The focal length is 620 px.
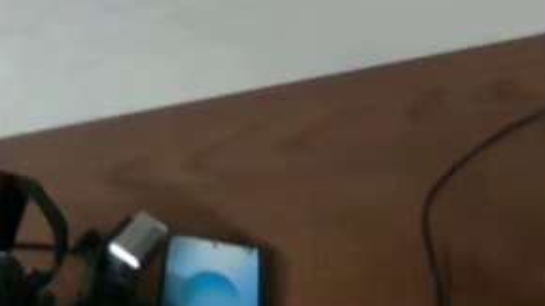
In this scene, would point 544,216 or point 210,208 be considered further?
point 210,208

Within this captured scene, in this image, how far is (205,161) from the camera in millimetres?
664

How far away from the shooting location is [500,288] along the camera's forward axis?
1.553ft

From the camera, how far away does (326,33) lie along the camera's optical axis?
2.182 feet

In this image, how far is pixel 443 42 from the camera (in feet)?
2.204

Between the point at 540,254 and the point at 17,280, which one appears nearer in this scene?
the point at 17,280

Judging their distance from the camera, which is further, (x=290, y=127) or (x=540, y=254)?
(x=290, y=127)

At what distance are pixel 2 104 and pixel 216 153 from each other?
0.271 m

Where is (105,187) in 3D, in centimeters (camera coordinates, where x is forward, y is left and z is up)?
(67.6, 17.5, -3.5)

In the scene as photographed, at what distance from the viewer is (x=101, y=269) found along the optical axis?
0.416 metres

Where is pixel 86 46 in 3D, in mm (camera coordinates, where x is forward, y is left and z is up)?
(683, 202, 119)

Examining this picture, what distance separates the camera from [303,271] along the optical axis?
535 millimetres

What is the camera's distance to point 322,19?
2.145 feet

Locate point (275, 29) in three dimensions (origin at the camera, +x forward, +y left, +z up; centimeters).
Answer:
(66.2, -0.4, 13.6)

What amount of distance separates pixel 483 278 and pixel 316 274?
0.446 feet

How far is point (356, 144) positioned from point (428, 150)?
0.242 ft

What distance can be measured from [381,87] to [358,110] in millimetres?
41

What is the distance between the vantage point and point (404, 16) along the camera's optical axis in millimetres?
649

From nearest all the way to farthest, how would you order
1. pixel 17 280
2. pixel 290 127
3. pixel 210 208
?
pixel 17 280 → pixel 210 208 → pixel 290 127

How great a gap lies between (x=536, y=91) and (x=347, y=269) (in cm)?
27.4

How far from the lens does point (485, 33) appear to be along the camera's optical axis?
663mm

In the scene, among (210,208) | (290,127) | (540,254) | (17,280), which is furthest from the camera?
(290,127)

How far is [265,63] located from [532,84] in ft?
0.951
